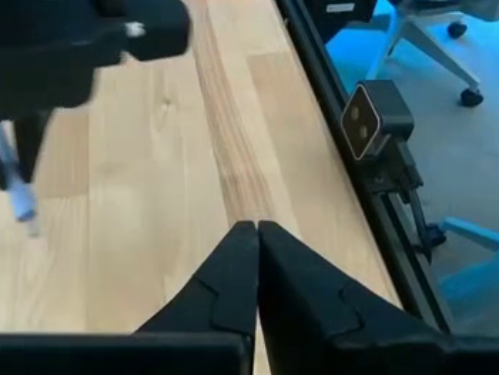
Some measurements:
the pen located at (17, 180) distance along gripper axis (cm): 13.1
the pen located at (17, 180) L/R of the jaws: left
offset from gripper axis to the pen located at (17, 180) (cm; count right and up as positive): (-11.3, -3.3)
